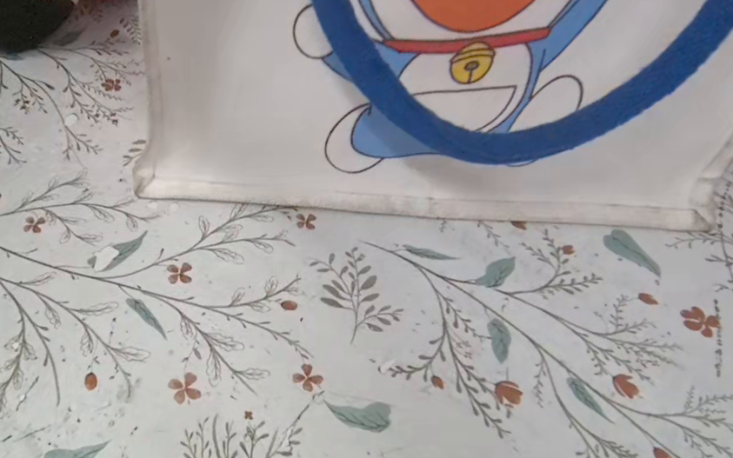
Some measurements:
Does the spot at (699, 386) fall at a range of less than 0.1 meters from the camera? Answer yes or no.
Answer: No.
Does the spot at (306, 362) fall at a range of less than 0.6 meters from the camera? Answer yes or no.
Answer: Yes.
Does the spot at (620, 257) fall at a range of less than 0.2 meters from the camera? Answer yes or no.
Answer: No.
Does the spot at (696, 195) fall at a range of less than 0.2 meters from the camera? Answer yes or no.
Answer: No.
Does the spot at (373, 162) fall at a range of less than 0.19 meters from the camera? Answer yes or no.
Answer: No.
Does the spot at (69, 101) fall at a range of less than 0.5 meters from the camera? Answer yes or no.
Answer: Yes.
